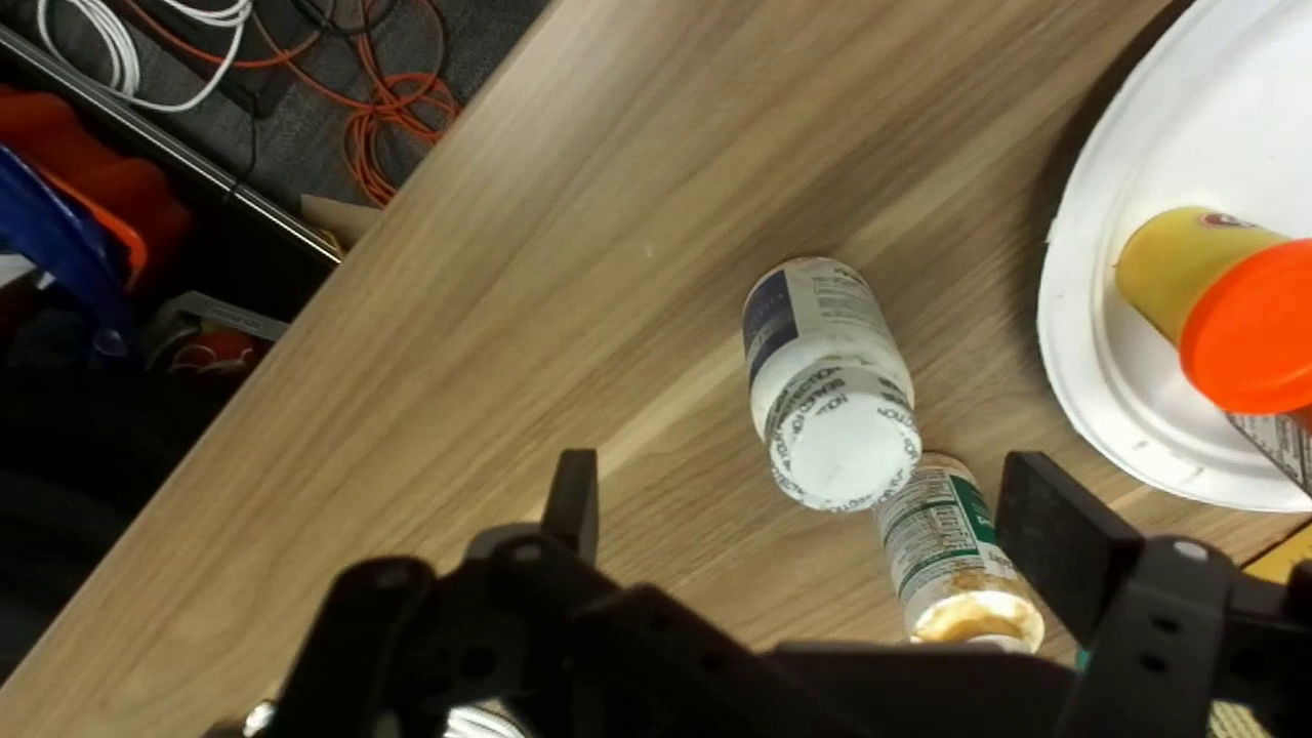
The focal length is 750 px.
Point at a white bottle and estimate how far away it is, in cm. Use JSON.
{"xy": [826, 367], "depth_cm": 19.8}
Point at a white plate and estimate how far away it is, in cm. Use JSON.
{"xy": [1200, 141], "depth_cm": 22.8}
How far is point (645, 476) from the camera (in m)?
0.309
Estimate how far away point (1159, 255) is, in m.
0.231
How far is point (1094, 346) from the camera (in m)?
0.249
